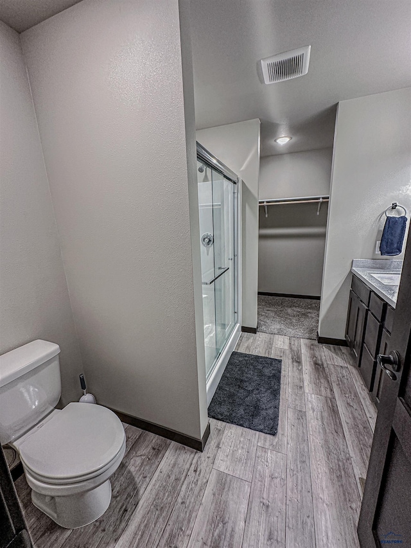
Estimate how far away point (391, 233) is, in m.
2.150
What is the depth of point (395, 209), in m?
2.150
